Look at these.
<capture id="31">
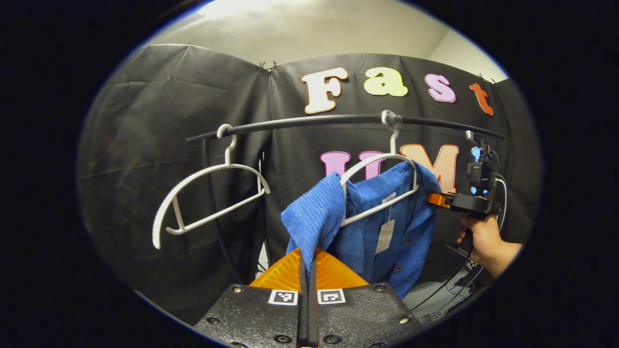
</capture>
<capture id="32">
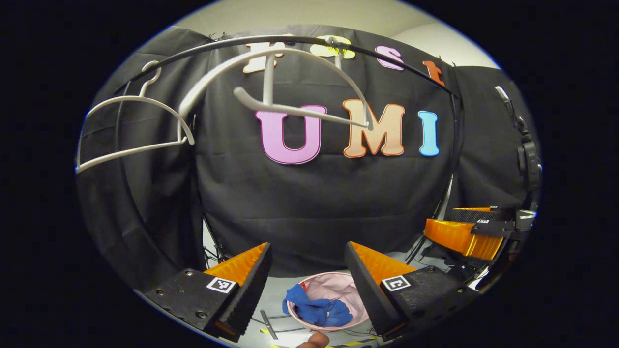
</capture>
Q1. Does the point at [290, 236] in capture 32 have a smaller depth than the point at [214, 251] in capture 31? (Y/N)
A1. N.

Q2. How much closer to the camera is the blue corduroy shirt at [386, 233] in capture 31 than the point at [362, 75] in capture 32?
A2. 29.5 centimetres.

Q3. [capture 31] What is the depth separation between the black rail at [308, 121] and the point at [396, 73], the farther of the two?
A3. Around 35.4 centimetres.

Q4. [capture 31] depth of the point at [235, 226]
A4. Around 68.9 centimetres.

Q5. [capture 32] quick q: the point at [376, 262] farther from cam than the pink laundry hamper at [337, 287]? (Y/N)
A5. N.

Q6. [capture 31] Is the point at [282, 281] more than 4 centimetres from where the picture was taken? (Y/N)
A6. Y.

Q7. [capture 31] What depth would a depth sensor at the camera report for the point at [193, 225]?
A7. Around 18.9 centimetres.

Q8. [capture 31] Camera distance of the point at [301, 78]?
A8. Around 89.9 centimetres.

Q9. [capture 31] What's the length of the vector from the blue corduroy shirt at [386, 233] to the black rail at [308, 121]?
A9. Around 31.3 centimetres.

